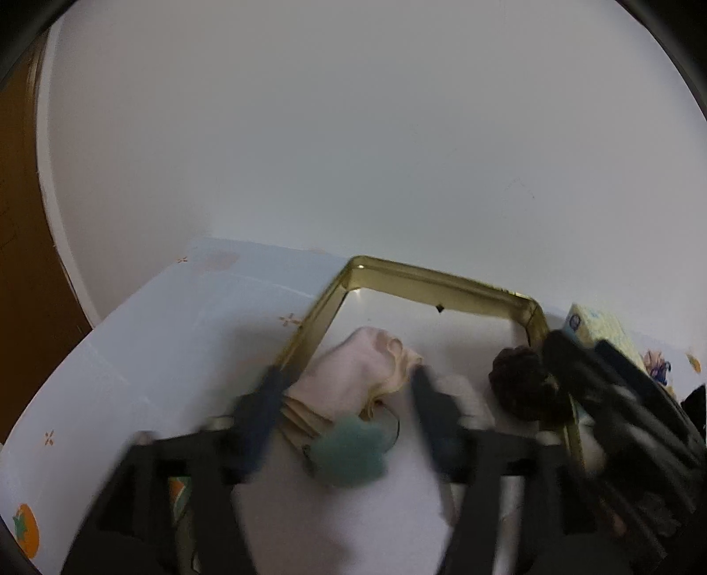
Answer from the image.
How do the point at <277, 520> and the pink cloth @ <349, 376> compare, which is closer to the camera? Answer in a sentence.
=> That's the point at <277, 520>.
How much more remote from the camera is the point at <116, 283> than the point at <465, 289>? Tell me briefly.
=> 16.2 inches farther.
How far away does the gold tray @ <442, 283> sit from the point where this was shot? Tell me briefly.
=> Approximately 10.1 inches.
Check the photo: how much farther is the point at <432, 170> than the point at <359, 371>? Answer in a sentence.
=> That's about 3.2 inches.
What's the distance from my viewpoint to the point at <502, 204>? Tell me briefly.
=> Close to 10.1 inches.
